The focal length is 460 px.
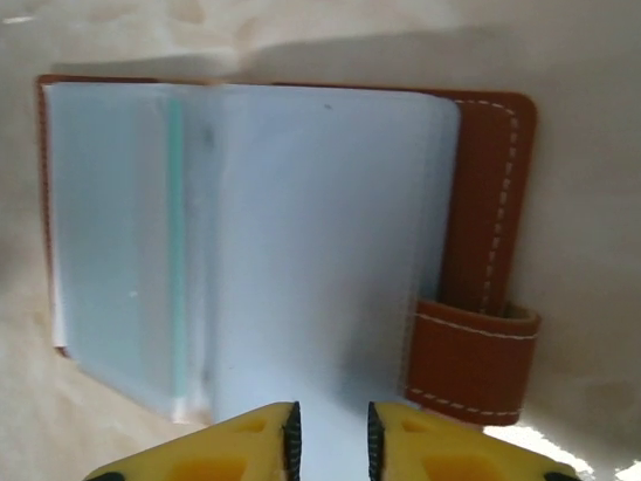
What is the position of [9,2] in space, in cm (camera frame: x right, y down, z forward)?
(-11.2, -8.6, 17.0)

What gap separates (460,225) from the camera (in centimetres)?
9.1

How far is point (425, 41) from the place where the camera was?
96 mm

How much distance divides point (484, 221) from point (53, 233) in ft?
0.476

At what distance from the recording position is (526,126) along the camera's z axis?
3.29 inches

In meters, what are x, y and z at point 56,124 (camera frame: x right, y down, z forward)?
(-0.085, -0.037, 0.150)

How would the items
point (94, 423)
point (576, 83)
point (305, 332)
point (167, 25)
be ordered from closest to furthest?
point (576, 83) → point (305, 332) → point (167, 25) → point (94, 423)

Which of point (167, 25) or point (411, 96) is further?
point (167, 25)

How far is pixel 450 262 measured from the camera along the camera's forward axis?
3.64 inches

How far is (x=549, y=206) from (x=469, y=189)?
1.6cm

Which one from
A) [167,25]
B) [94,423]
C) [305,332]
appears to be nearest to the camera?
[305,332]

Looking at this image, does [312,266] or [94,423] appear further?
[94,423]

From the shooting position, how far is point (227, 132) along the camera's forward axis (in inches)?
4.32

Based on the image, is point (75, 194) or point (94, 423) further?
point (94, 423)

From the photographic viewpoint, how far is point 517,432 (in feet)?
0.320

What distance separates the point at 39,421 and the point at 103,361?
0.089m

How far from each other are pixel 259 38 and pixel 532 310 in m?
0.091

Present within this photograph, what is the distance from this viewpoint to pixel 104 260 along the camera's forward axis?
14.5cm

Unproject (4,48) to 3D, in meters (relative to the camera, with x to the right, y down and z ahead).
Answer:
(-0.119, -0.072, 0.176)

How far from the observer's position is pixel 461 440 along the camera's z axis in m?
0.071

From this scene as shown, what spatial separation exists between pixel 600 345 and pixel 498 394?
0.023 m

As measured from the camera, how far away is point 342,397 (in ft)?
0.334

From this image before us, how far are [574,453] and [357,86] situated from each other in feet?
0.300
